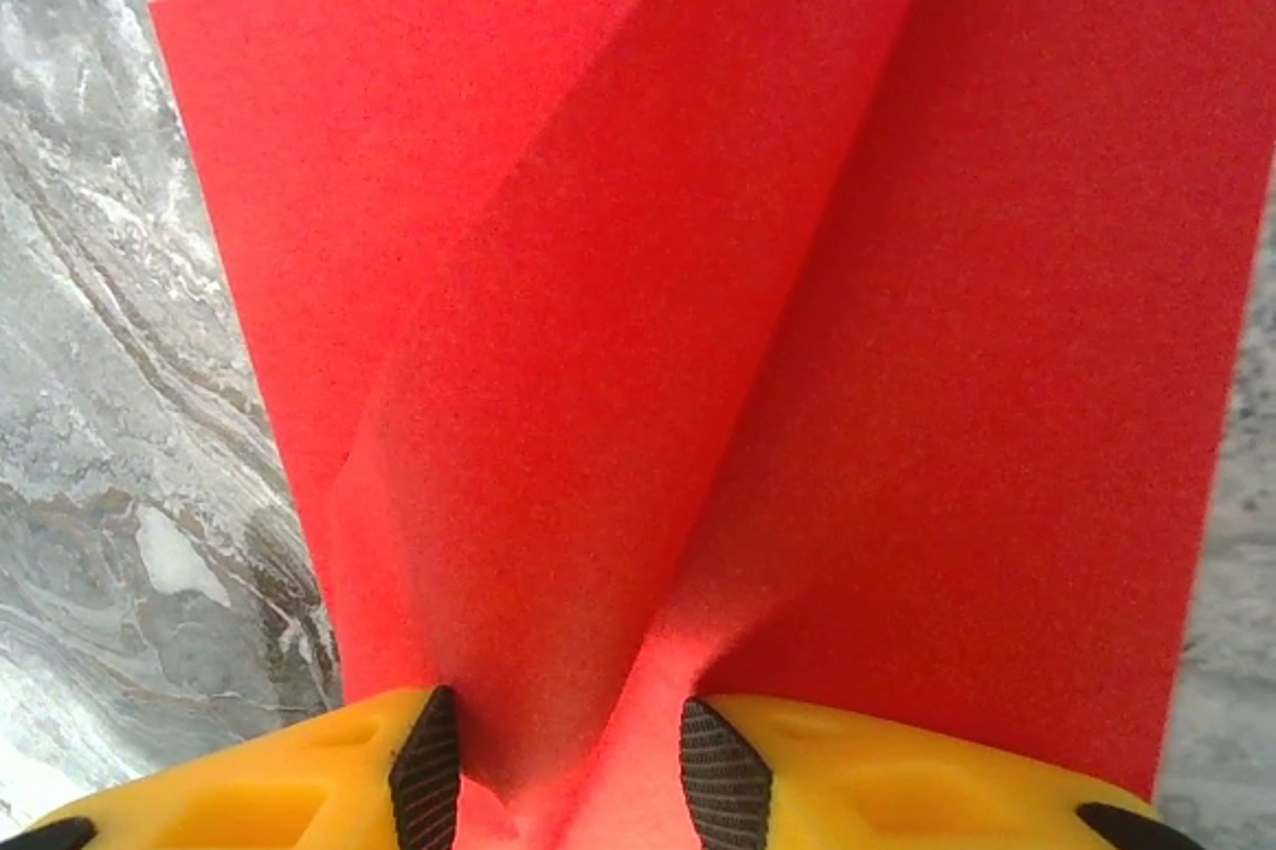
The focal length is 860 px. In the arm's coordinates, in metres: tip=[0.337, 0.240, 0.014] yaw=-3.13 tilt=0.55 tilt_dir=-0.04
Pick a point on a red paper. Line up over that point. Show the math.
Red paper: pixel (736, 262)
Where the gripper would land: (598, 705)
Offset right in the image ≈ 0.014 m
Offset up in the image ≈ 0.052 m
Image right, in the arm's axes = (cos(yaw), sin(yaw)) = (cos(-3.13), sin(-3.13)) = (-1.000, -0.012)
Image up, in the arm's axes = (-sin(yaw), cos(yaw)) = (0.012, -1.000)
Move = offset right × image right + offset up × image up = 0.014 × (-1.000, -0.012) + 0.052 × (0.012, -1.000) = (-0.013, -0.052) m
Goal = tip + move = (0.337, 0.240) + (-0.013, -0.052) = (0.324, 0.188) m
Distance to move = √((-0.013)² + (-0.052)²) = 0.054 m
Lined up to begin with (within 0.02 m)? 0.054 ≥ 0.02, so no
